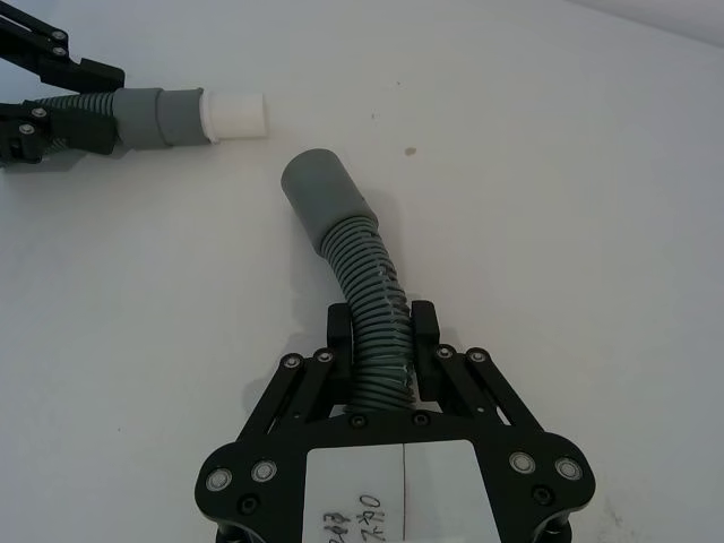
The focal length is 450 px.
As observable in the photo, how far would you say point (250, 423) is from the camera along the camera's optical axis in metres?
0.13

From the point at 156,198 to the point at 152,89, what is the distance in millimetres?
44

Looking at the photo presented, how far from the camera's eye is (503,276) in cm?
17.0

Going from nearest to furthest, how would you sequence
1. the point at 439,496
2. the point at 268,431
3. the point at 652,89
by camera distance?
1. the point at 439,496
2. the point at 268,431
3. the point at 652,89

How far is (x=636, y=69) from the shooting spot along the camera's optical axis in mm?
216

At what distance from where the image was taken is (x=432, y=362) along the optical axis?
0.15 meters

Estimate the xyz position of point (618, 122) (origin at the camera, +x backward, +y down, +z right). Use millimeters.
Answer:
(-201, -68, 116)

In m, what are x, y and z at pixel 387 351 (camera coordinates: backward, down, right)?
(-0.153, 0.027, 0.008)

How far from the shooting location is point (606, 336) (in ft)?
0.53

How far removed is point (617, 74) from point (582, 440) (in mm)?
175

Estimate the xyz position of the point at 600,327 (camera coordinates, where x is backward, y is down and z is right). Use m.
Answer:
(-0.162, 0.021, 0.086)

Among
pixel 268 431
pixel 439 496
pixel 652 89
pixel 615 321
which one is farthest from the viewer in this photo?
pixel 652 89

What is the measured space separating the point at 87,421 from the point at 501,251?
161 millimetres

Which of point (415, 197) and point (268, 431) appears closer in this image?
point (268, 431)

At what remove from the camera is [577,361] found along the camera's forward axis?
15.6 cm

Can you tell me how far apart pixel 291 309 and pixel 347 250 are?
3.0 centimetres

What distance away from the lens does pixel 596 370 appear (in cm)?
15.5

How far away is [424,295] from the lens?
166 millimetres

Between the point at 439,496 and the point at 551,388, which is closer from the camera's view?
the point at 439,496

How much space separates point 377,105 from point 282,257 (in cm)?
8.6

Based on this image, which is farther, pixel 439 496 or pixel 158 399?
pixel 158 399

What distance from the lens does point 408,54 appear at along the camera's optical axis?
0.22m

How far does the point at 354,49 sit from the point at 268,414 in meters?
0.18
